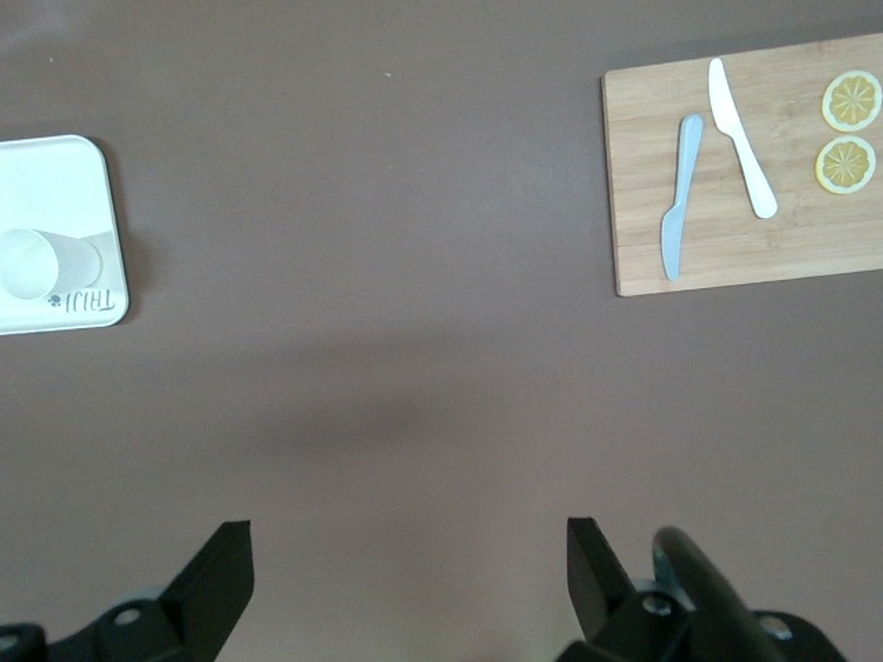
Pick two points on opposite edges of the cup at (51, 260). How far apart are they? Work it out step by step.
Real size ≈ 6.4 cm
Edges: (51, 233), (51, 294)
Apparent size = 294 - 233 = 61 px
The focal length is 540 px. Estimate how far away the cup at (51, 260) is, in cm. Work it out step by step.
Distance = focal length * real size / apparent size = 540 * 6.4 / 61 = 56.7 cm
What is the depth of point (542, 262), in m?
0.605
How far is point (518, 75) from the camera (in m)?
0.576
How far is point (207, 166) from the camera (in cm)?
60.8
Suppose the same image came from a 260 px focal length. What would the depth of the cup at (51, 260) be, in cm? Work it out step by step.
Distance = focal length * real size / apparent size = 260 * 6.4 / 61 = 27.3 cm
